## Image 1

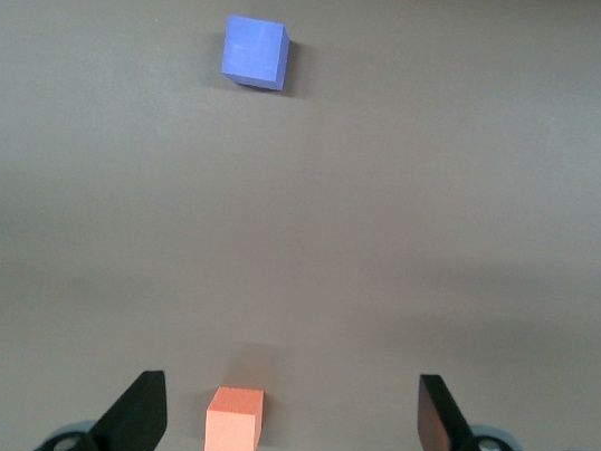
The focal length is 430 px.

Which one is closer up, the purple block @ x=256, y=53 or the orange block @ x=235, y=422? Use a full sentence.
Of the orange block @ x=235, y=422 and the purple block @ x=256, y=53, the one nearer the lens is the purple block.
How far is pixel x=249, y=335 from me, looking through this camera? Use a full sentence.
Seen from the camera, pixel x=249, y=335 lies at a depth of 571 mm.
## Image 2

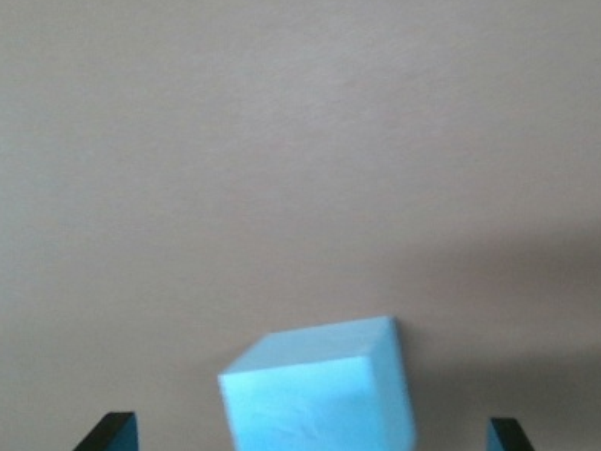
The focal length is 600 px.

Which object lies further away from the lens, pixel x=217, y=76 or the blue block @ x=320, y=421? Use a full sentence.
Between pixel x=217, y=76 and the blue block @ x=320, y=421, the object deeper in the scene is pixel x=217, y=76.
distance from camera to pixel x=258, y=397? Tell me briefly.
Pixel x=258, y=397 sits 239 mm from the camera.
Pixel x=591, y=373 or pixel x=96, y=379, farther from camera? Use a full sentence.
Between pixel x=96, y=379 and pixel x=591, y=373, the one that lies farther from the camera is pixel x=96, y=379.
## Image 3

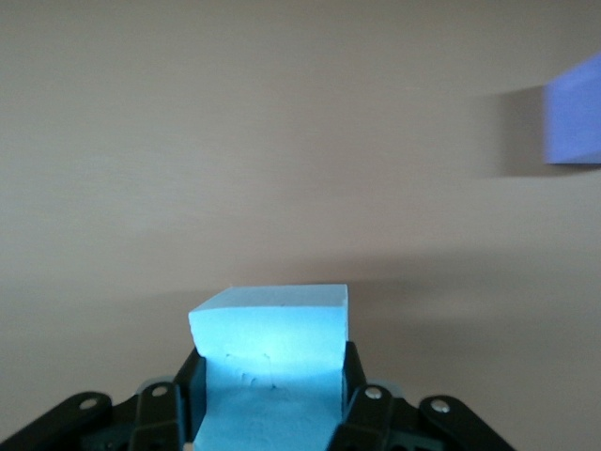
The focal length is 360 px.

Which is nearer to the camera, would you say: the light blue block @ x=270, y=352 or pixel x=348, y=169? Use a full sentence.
For the light blue block @ x=270, y=352 versus pixel x=348, y=169, closer to the camera is the light blue block @ x=270, y=352.
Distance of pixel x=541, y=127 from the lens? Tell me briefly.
Along the camera's viewing axis, pixel x=541, y=127 is 269 mm out.
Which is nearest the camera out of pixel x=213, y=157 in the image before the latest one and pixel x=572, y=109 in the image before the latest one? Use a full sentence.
When pixel x=213, y=157 in the image before the latest one and pixel x=572, y=109 in the image before the latest one are compared by distance to the camera, the closer is pixel x=572, y=109 in the image before the latest one.
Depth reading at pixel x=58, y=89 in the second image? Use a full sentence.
From where the picture was taken, pixel x=58, y=89 in the second image is about 313 mm away.
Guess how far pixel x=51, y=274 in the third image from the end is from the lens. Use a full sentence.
In camera coordinates, pixel x=51, y=274 in the third image from the end has a depth of 577 mm.
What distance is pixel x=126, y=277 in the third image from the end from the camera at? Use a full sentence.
From where the picture was taken, pixel x=126, y=277 in the third image from the end is about 570 mm away.
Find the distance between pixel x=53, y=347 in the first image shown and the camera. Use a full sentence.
Relative to the camera, pixel x=53, y=347 in the first image shown sits at a depth of 593 mm.
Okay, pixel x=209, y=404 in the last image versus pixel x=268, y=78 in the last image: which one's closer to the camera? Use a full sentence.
In the depth comparison of pixel x=209, y=404 in the last image and pixel x=268, y=78 in the last image, the closer one is pixel x=209, y=404 in the last image.
